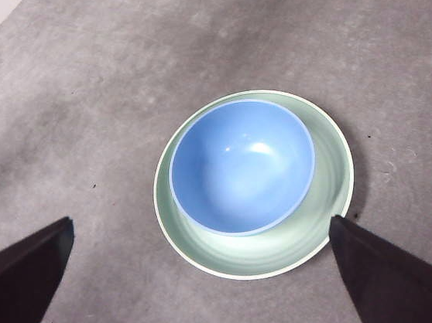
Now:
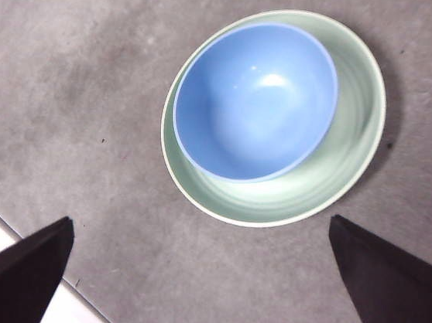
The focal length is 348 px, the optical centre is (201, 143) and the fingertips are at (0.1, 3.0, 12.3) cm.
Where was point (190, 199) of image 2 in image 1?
[175, 248]
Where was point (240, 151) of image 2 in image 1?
[225, 207]
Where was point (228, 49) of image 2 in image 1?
[223, 117]
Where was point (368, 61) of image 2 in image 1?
[340, 141]
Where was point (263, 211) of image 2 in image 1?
[242, 265]
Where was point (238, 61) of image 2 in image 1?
[231, 127]
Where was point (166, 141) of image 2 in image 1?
[159, 190]
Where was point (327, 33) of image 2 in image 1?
[307, 114]
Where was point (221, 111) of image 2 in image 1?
[213, 169]
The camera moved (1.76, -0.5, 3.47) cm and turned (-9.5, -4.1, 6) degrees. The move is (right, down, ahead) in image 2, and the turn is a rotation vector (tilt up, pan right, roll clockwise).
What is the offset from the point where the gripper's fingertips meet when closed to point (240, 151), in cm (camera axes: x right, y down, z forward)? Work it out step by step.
In image 1: (225, 207)
Lens distortion: small
Corrected for the turn = (225, 207) rotated by (9.5, 4.1, -6) degrees = (253, 145)
Shift in x = 253 - 240 = 13 px
Pixels from centre = 253 - 201 = 52 px
Depth = (focal length × move right - pixels from centre × move ahead) / shift = (348 × 1.76 - 52 × 3.47) / 13 = (612.48 - 180.44) / 13 = 432.04 / 13 = 33.2 cm
Right of the camera = (x - centre x) × depth / focal length = (240 - 201) × 33.2 / 348 = 3.7 cm
Down from the camera = (y - centre y) × depth / focal length = (151 - 143) × 33.2 / 348 = 0.8 cm
Offset = (right, down, depth) - fingertips = (3.7, 0.8, 33.2) - (0.1, 3.0, 12.3) = (3.6, -2.2, 20.9) cm
Would closing now pinch that exact spot? no
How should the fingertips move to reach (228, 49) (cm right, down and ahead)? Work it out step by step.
In image 1: (223, 117)
Lens distortion: small
Corrected for the turn = (223, 117) rotated by (9.5, 4.1, -6) degrees = (243, 54)
Shift in x = 243 - 228 = 15 px
Pixels from centre = 243 - 201 = 42 px
Depth = (focal length × move right - pixels from centre × move ahead) / shift = (348 × 1.76 - 42 × 3.47) / 15 = (612.48 - 145.74) / 15 = 466.74 / 15 = 31.1 cm
Right of the camera = (x - centre x) × depth / focal length = (228 - 201) × 31.1 / 348 = 2.4 cm
Down from the camera = (y - centre y) × depth / focal length = (49 - 143) × 31.1 / 348 = -8.4 cm
Offset = (right, down, depth) - fingertips = (2.4, -8.4, 31.1) - (0.1, 3.0, 12.3) = (2.3, -11.4, 18.8) cm
Would closing now pinch that exact spot? no
